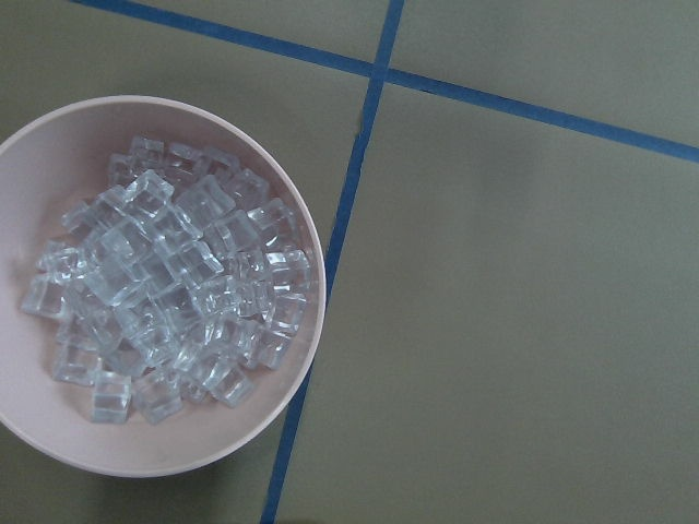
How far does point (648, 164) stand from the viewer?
1.199 ft

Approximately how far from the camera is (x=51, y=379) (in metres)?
0.31

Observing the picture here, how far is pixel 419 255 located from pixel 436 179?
56 millimetres

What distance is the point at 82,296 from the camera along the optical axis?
0.31 m

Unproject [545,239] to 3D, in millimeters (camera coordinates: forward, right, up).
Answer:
(367, 141, 15)

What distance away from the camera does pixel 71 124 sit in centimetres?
27.1

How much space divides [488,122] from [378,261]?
0.415ft

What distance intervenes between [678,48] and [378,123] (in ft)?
0.73

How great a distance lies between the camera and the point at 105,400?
12.30 inches

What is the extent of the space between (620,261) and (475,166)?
12.8 centimetres

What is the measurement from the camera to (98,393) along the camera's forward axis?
12.31 inches

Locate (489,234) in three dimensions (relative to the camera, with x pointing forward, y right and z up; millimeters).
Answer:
(365, 101, 19)

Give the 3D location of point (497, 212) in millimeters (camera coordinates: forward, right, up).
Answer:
(365, 106, 35)

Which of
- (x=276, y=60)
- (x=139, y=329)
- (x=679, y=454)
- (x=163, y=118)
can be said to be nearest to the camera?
(x=163, y=118)

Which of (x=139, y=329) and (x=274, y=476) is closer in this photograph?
(x=139, y=329)

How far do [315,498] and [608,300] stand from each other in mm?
261

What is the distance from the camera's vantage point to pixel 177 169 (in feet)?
1.03

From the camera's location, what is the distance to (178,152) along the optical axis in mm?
311

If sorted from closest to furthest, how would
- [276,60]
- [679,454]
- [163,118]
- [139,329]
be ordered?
1. [163,118]
2. [139,329]
3. [276,60]
4. [679,454]

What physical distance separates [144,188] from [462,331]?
0.775ft

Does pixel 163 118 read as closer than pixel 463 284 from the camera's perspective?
Yes

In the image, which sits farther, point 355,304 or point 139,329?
point 355,304

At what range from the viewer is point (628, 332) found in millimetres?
372
